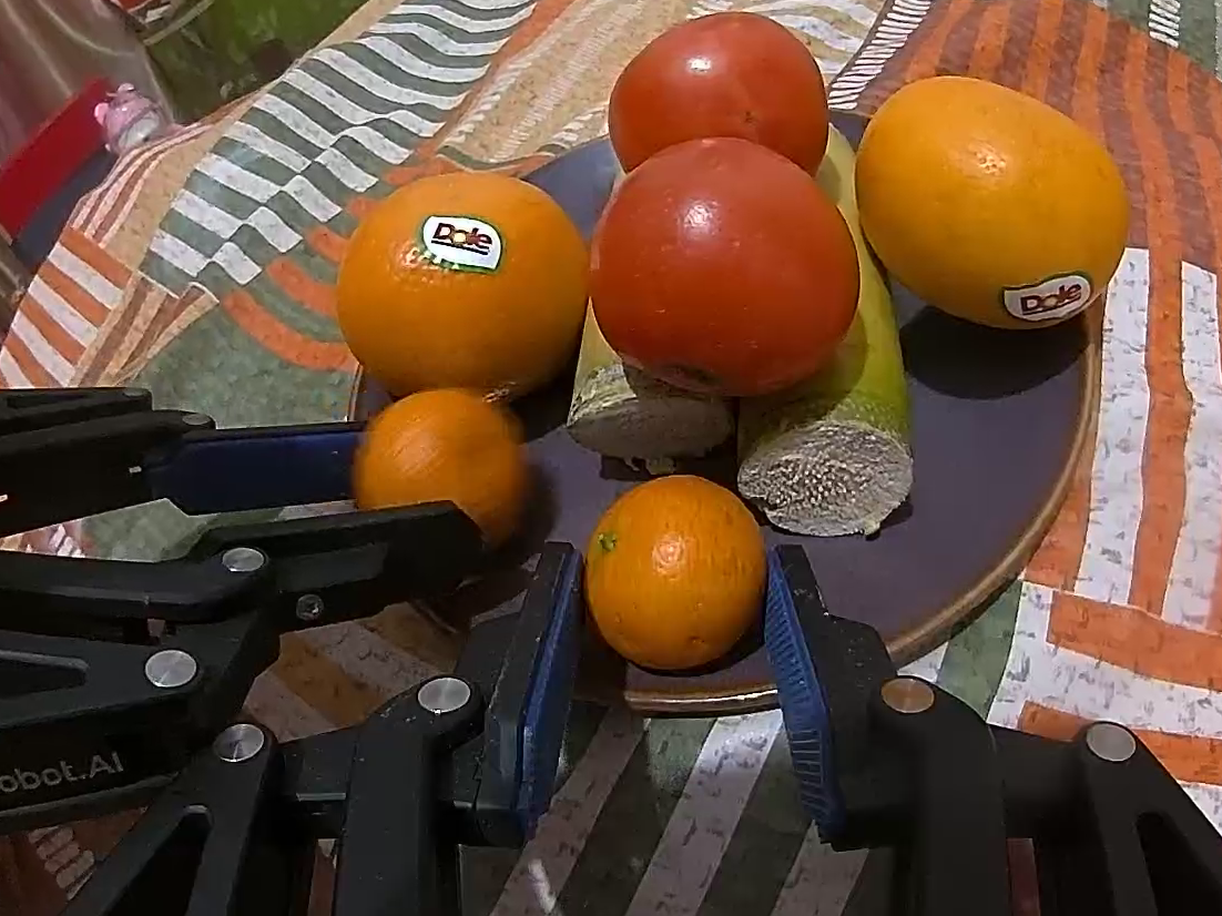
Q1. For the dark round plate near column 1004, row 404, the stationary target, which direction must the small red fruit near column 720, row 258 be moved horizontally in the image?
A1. right

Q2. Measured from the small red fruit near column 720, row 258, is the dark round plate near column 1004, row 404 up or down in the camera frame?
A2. down

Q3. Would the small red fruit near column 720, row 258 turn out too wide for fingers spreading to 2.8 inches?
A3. no

